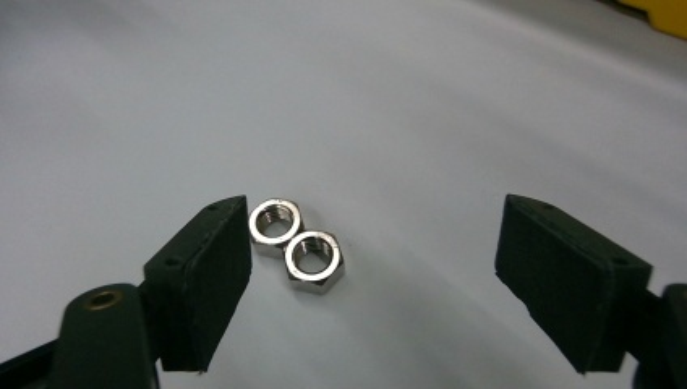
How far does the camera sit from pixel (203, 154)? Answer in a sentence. Its depth is about 0.170 meters.
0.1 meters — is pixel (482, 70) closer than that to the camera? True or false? False
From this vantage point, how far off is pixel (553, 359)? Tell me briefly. Depth: 0.115 meters.
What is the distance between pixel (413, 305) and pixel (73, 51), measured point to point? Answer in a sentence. That's roughly 0.256 meters.
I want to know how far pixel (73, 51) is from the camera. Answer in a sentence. The depth is 0.223 meters.
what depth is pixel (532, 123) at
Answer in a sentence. I'd say 0.173 meters.
